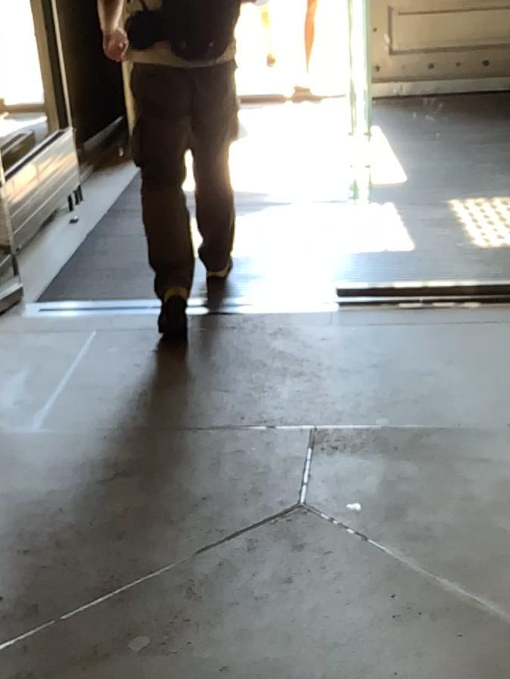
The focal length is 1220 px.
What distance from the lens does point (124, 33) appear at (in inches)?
175

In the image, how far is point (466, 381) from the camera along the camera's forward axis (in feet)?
12.7

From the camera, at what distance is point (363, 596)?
9.27ft

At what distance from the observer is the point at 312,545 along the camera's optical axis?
3.05 m

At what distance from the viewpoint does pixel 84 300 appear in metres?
4.85

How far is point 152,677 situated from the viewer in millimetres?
2609

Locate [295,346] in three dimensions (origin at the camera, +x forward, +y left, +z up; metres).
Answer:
(4.23, -0.14, -0.03)

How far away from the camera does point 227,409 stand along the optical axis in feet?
12.5

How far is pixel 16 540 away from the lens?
3.16 meters

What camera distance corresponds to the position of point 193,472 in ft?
11.3
